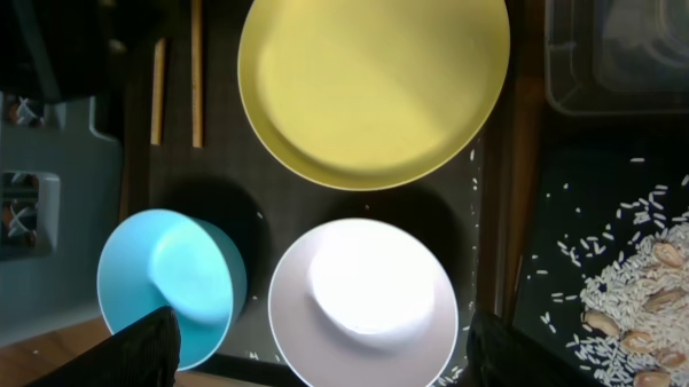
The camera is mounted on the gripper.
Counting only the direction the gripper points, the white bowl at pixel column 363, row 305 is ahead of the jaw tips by fifteen centimetres.
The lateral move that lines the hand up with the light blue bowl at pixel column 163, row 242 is thirteen centimetres to the left.
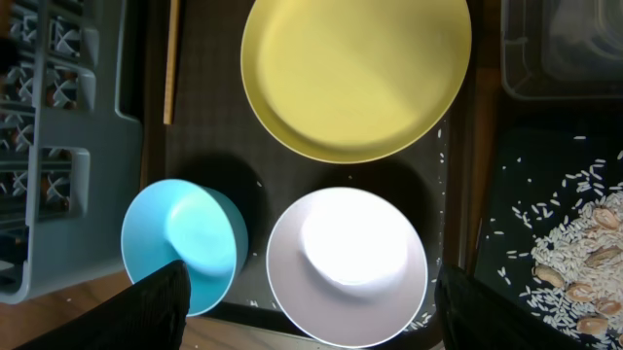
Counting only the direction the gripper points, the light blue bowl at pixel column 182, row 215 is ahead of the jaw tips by twenty centimetres.
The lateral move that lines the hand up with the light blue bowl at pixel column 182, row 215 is thirteen centimetres to the left.
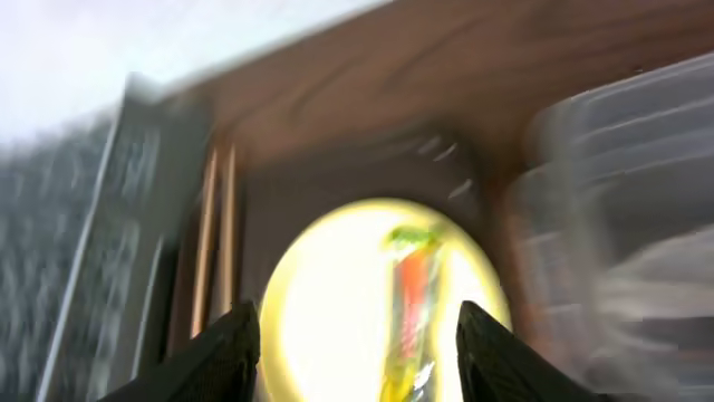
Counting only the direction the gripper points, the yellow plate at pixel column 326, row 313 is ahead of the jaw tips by fifteen centimetres.
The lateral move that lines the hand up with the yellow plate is two centimetres to the left.
